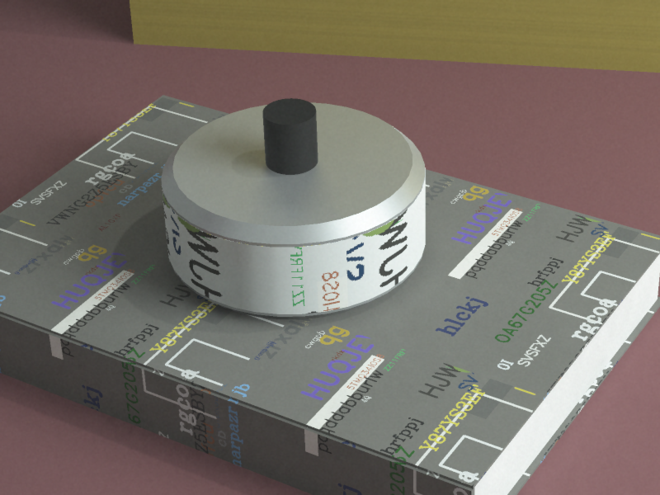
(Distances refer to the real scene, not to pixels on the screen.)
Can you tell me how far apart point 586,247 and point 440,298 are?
0.056m

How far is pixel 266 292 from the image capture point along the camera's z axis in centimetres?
54.0

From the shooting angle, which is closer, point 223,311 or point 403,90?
point 223,311

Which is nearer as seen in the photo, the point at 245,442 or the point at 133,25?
the point at 245,442

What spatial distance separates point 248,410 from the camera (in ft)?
1.691

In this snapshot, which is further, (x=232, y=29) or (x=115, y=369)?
(x=232, y=29)

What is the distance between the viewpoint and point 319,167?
558mm

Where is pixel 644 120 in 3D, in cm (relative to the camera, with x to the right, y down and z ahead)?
(12.5, -5.0, 69.7)

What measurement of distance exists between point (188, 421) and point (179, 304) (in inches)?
1.71

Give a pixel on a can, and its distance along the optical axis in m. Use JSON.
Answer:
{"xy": [296, 220], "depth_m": 0.532}

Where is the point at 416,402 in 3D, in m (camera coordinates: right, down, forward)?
(0.025, 0.045, 0.513)

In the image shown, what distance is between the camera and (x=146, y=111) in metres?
0.663

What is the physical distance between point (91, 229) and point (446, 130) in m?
0.166

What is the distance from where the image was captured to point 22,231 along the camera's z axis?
596 millimetres

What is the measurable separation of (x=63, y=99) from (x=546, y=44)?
7.98 inches

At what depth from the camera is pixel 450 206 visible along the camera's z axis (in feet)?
1.973

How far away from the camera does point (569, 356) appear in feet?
1.737

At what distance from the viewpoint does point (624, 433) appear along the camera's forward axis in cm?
53.8
